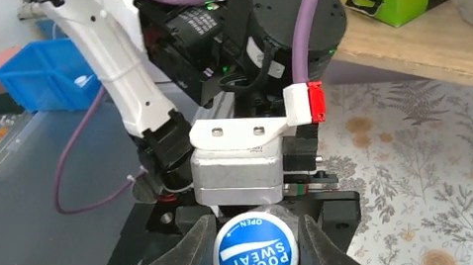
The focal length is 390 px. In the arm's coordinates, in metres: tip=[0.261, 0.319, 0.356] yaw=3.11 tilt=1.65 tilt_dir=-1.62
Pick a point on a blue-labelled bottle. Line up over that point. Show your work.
Blue-labelled bottle: pixel (256, 255)
Where the gripper would land: below the picture
Offset right in the picture ≈ 0.003 m
Offset up in the picture ≈ -0.023 m (measured in the arm's xy plane; from this camera angle, the point appears above the landing spot)
Picture right, in the arm's axes = (cos(yaw), sin(yaw)) = (cos(3.11), sin(3.11)) = (-1.000, 0.032)
Picture up, in the arm's axes = (-sin(yaw), cos(yaw)) = (-0.032, -1.000)
Move = offset right · picture right + offset up · picture up = 0.003 · (-1.000, 0.032) + (-0.023) · (-0.032, -1.000) = (-0.002, 0.023) m
Target = tip + move = (0.261, 0.319) + (-0.002, 0.023) = (0.259, 0.342) m
Distance to move = √((-0.002)² + 0.023²) = 0.023 m
Already lined up (within 0.02 m)? 0.023 ≥ 0.02, so no
